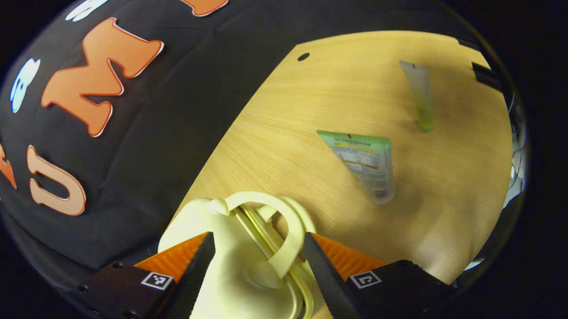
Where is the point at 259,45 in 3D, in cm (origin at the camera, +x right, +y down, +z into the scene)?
(-7.8, -52.6, 58.7)

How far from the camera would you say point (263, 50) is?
60.8 centimetres

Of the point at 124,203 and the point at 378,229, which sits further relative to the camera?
the point at 124,203

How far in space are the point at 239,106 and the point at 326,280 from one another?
683 millimetres

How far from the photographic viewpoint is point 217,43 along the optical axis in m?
0.478

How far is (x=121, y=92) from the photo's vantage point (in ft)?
1.135

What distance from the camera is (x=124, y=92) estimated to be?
1.158ft

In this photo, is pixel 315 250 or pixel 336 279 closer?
pixel 336 279

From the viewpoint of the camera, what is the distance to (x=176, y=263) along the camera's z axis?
0.081m

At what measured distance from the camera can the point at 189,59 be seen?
440 millimetres

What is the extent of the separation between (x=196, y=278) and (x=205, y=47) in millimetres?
680

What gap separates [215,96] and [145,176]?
1.418ft

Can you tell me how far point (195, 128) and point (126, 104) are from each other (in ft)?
0.905

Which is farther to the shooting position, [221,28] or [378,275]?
[221,28]

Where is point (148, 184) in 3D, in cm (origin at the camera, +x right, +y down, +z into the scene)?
(-51.3, 11.3, 53.4)

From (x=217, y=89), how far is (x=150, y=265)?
63.2cm

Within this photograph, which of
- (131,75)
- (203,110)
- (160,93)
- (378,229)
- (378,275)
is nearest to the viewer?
(378,275)

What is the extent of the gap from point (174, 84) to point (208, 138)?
267 millimetres

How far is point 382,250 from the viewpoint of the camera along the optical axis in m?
0.189

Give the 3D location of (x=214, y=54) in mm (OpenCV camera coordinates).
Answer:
(-227, -422, 491)

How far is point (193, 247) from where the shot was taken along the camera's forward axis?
10.6 centimetres

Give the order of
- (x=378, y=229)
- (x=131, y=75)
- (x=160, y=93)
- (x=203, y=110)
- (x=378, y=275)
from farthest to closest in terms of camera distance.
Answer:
(x=203, y=110)
(x=160, y=93)
(x=131, y=75)
(x=378, y=229)
(x=378, y=275)

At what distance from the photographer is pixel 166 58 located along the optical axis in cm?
38.9
